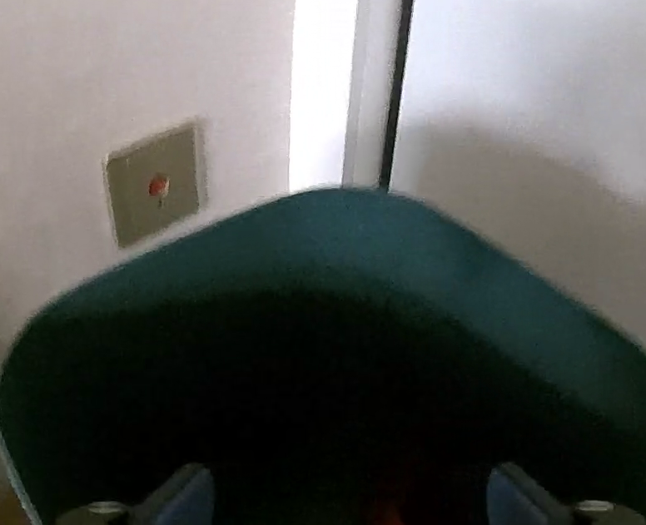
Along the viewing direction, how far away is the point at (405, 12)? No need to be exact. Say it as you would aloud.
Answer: four hundred sixty-eight millimetres
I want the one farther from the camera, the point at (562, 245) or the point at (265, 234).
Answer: the point at (562, 245)
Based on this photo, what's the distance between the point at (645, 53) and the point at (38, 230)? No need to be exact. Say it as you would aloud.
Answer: four hundred twenty-three millimetres
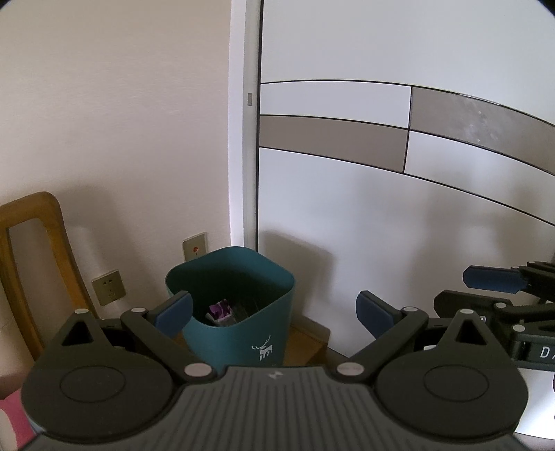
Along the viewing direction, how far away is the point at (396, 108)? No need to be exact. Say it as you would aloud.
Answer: four hundred eighty-six millimetres
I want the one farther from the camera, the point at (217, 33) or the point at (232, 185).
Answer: the point at (232, 185)
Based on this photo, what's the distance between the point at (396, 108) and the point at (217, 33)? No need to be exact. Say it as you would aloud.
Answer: five hundred seventy-five millimetres
